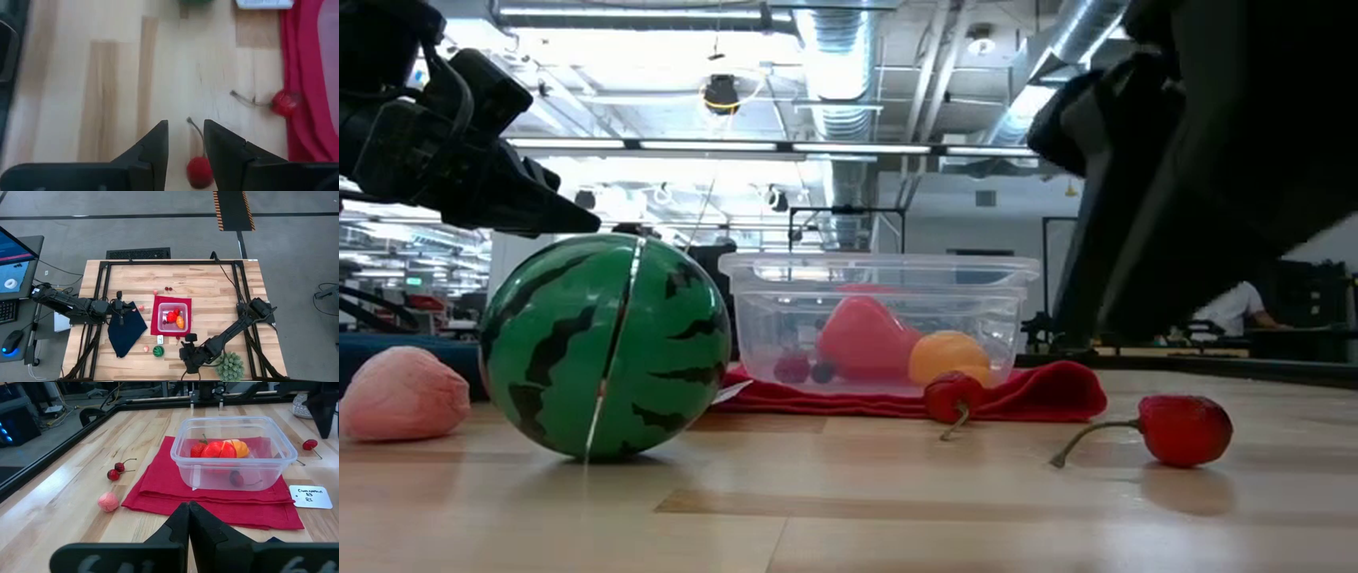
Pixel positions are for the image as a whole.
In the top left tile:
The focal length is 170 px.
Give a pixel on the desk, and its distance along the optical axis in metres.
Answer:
(106, 95), 0.140 metres

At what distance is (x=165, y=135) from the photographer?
0.083 meters

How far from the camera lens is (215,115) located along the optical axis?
0.143 metres

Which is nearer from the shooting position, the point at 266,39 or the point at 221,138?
the point at 221,138

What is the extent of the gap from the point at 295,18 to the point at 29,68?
0.776ft

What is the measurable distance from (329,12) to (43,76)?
0.265 m

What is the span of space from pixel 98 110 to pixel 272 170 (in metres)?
0.126

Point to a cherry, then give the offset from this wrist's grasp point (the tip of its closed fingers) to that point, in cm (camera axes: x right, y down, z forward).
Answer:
[200,171], offset (1.1, 3.5, 1.2)

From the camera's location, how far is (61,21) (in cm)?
15.0

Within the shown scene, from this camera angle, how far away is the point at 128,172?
3.5 centimetres

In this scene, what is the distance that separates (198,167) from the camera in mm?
122

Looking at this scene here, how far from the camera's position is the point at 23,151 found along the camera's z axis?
0.419 feet

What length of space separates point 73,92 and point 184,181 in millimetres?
113

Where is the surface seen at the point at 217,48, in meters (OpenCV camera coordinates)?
(0.043, -0.043, 0.155)

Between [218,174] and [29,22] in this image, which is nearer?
[218,174]

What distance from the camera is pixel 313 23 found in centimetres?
15.1

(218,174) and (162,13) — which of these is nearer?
(218,174)

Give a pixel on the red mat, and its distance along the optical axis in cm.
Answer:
(299, 106), 14.2 cm

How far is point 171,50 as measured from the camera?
0.151 m

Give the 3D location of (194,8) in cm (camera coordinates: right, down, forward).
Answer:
(2.3, -8.3, 16.1)
